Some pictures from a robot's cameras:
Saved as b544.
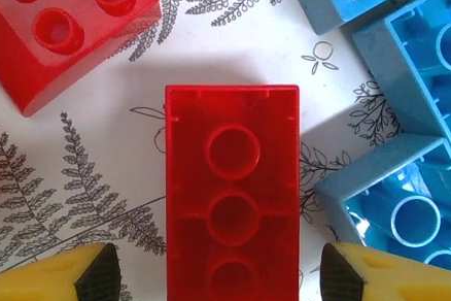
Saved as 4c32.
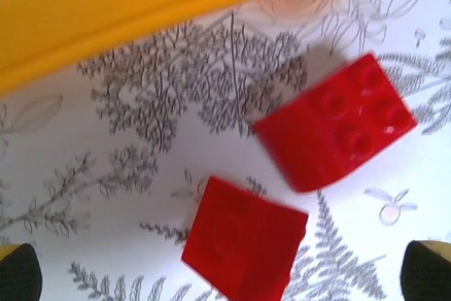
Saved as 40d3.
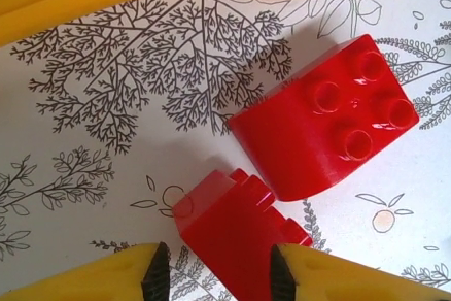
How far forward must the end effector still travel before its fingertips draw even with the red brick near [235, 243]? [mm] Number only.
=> 10
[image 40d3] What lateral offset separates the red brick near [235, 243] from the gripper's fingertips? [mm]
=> 4 to the right
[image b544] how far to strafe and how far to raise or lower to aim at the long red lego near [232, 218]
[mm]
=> 3 to the right, 10 up
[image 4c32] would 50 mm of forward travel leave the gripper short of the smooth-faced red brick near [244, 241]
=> no
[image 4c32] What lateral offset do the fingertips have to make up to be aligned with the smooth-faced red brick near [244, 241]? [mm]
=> 8 to the right
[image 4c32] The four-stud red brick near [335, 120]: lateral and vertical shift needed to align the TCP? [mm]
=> 41 to the right, 10 up
